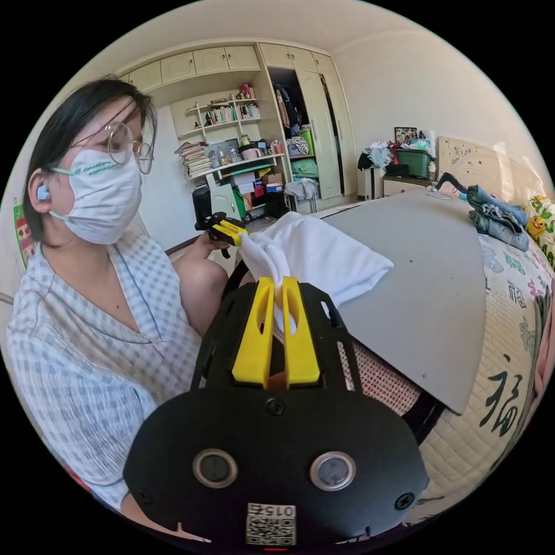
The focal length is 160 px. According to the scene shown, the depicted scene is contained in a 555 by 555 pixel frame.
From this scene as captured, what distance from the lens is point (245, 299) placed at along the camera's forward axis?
0.318 ft

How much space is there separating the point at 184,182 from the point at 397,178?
285.2 cm

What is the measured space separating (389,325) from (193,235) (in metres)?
2.783

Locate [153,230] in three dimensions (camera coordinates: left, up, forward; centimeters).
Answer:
(194.4, 80.7, 205.7)

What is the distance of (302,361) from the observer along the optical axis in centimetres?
6.4

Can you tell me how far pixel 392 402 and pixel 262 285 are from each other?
0.184 metres

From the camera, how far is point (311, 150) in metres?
1.938

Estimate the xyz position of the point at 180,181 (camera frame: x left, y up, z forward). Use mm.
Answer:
(1426, 1476, 1879)

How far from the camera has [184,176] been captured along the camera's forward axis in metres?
1.698

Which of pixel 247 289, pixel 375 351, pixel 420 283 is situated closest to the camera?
pixel 247 289

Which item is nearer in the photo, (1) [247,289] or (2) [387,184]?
(1) [247,289]

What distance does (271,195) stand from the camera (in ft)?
7.223

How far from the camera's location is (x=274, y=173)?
2055 millimetres

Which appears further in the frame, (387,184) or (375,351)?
(387,184)

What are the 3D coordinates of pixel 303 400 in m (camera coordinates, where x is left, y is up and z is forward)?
(-0.009, -0.040, 0.046)

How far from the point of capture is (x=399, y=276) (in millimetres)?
233

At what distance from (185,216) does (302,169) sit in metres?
1.907

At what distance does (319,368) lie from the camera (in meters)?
0.061

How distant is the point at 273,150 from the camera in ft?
6.031

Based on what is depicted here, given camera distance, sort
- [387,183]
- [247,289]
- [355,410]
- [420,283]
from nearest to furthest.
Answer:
1. [355,410]
2. [247,289]
3. [420,283]
4. [387,183]

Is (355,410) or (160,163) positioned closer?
(355,410)

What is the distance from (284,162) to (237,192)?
79.1 centimetres

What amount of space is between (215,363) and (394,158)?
2569 millimetres
